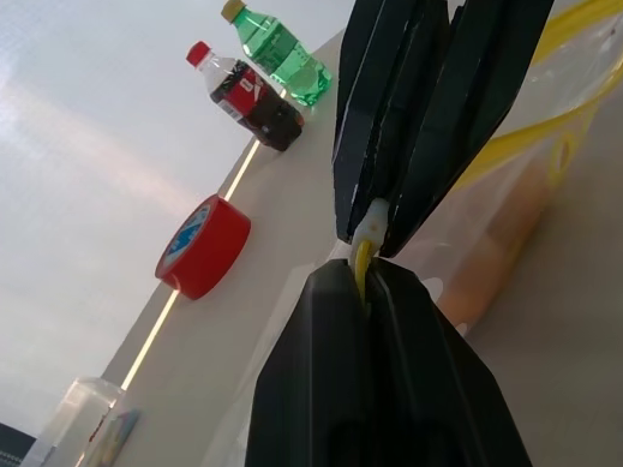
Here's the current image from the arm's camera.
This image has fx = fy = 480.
Operator: Find the distance between the point at (x=453, y=159) and the camera. (in inches)
Robot: 3.5 in
Operator: Is it the case that the orange snacks at (x=508, y=237) is closer to the camera than the point at (x=75, y=311)?
Robot: yep
Operator: Depth of the point at (x=73, y=7) from the viewer (inches)?
Robot: 31.3 in
